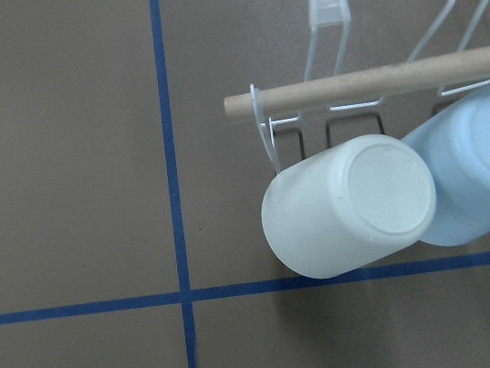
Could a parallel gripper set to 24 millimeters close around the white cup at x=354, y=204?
Nope.
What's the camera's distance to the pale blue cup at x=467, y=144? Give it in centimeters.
Approximately 18.9 centimeters.
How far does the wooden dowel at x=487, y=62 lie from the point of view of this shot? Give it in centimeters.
Approximately 17.9 centimeters.
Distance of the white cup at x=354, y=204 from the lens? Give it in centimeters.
Approximately 19.2 centimeters.
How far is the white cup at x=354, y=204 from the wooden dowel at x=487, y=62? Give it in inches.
Approximately 3.2 inches.
